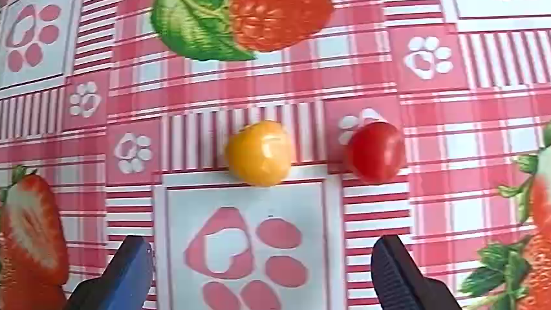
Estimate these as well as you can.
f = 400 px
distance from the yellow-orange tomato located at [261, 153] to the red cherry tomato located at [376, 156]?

3.8 cm

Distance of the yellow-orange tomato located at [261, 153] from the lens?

13.5 cm

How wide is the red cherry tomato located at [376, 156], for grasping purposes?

1.9 cm

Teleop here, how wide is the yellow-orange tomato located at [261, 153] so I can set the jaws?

2.4 cm

